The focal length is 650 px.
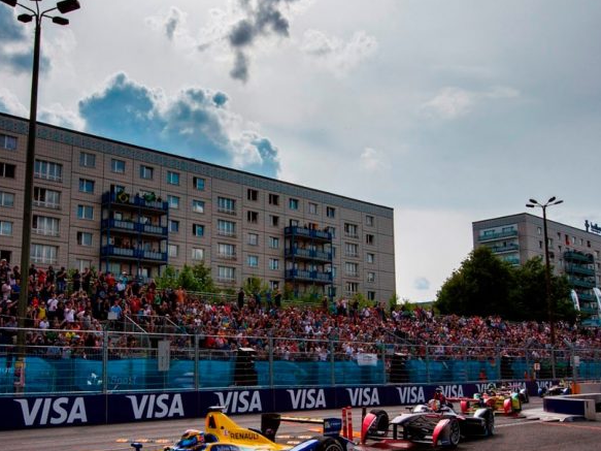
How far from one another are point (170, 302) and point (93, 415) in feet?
42.5

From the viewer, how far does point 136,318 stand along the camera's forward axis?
25161 mm

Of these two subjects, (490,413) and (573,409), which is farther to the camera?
(573,409)

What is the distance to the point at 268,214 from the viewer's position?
2849 inches

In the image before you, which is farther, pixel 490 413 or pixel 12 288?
pixel 12 288

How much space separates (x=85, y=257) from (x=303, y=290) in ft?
85.9

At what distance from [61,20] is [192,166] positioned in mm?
48913

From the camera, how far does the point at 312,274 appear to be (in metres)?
73.6

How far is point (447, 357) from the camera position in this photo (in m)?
27.9

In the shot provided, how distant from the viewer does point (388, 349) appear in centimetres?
2641

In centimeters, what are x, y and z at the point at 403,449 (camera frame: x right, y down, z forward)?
(191, 416, 1194)

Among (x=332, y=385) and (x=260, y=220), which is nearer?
(x=332, y=385)

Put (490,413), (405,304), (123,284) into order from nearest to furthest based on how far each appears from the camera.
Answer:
(490,413) → (123,284) → (405,304)

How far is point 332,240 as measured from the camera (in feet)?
255

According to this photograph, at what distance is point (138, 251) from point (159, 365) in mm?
43011

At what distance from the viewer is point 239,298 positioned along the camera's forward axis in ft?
120

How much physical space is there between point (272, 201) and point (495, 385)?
46708 millimetres

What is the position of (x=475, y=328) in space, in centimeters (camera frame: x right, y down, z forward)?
(1169, 694, 4388)

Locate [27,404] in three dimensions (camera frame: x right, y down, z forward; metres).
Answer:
(-6.59, 4.30, 15.03)

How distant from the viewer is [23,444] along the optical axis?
1201cm

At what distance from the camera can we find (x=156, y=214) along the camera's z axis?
6210 cm

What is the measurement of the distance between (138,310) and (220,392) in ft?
27.5

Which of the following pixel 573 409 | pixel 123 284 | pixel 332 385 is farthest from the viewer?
pixel 123 284
